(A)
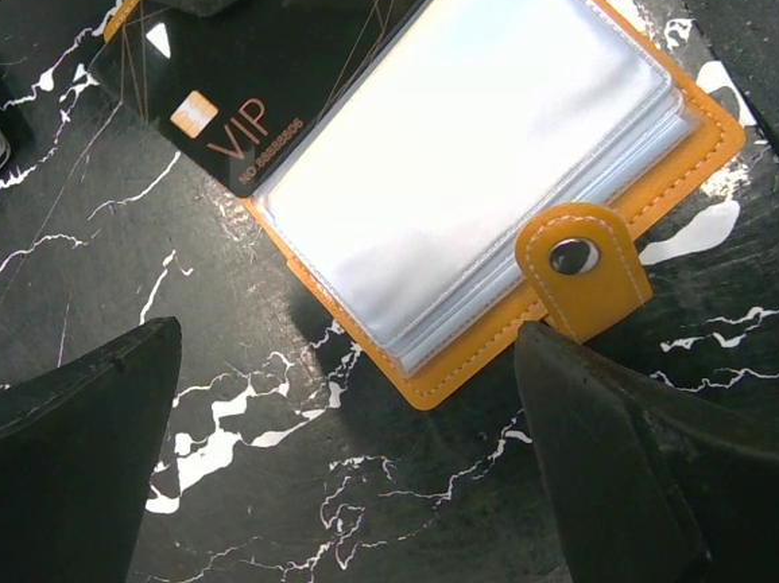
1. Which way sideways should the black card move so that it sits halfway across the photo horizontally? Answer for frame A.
right
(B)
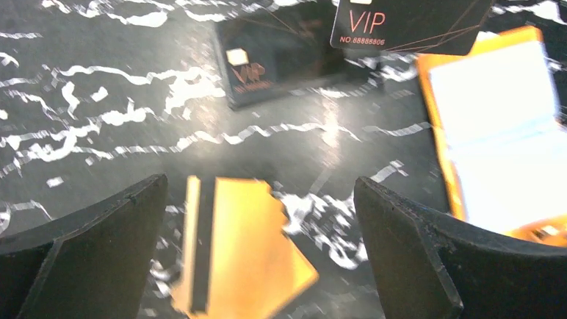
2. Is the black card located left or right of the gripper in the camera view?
right
